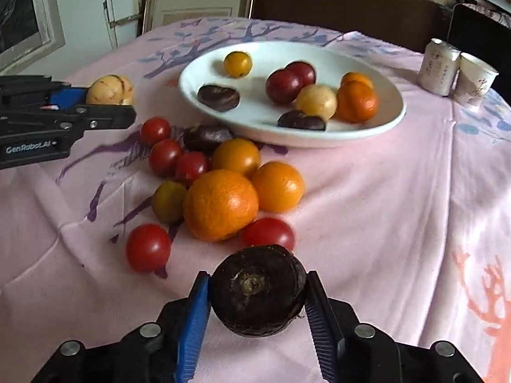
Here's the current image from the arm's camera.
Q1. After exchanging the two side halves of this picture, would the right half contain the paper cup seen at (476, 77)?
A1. no

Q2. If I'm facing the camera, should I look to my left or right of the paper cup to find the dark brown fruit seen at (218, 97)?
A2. right

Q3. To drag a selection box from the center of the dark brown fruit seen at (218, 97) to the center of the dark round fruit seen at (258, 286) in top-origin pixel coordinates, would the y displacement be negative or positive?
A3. positive

